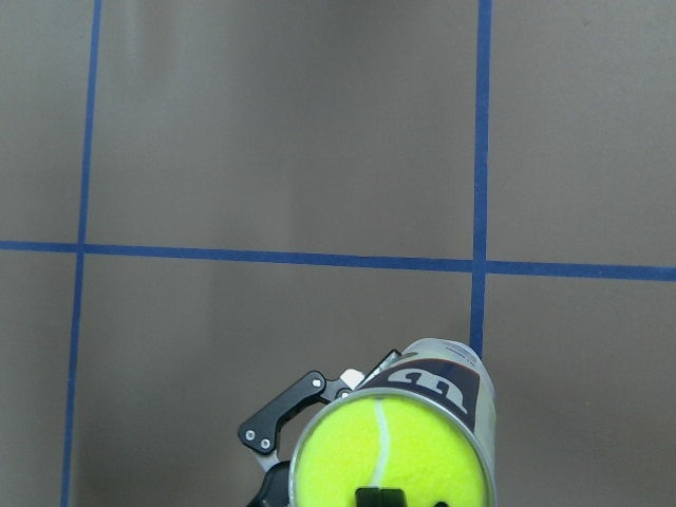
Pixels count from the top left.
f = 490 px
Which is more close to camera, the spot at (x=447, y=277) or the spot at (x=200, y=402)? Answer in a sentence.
Of the spot at (x=447, y=277) and the spot at (x=200, y=402), the one in front from the camera's view is the spot at (x=447, y=277).
